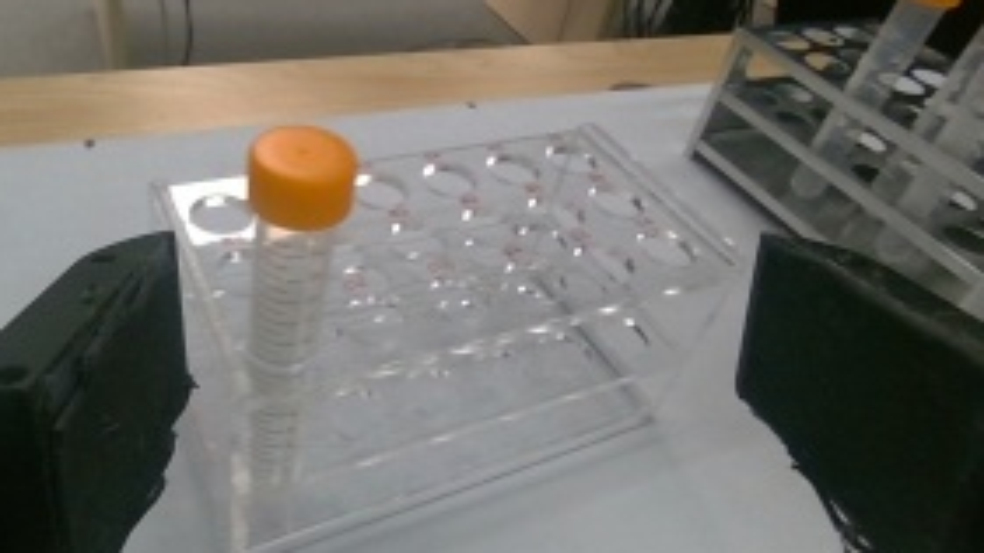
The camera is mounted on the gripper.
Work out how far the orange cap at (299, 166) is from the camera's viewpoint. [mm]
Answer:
It's roughly 140 millimeters from the lens.
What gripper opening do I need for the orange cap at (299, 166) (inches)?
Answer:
Probably around 0.8 inches.
